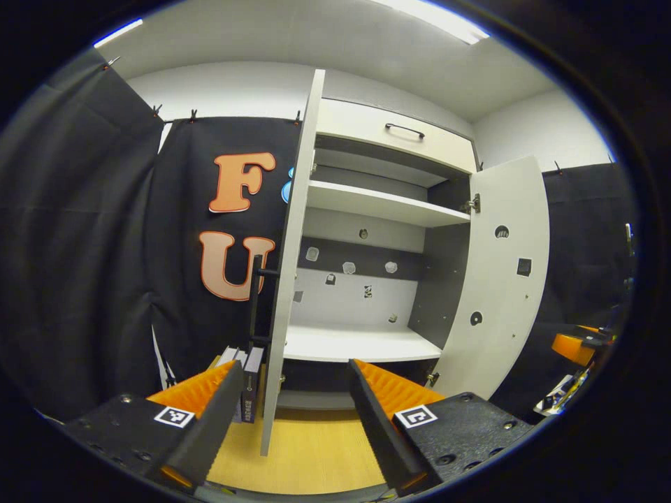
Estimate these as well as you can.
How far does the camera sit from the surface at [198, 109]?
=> Around 499 millimetres
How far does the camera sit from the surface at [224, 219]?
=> Around 518 millimetres
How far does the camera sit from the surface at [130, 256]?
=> Around 385 millimetres
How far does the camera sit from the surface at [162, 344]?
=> Around 458 millimetres
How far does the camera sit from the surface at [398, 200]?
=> Around 326 millimetres
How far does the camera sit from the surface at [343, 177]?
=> Around 467 millimetres
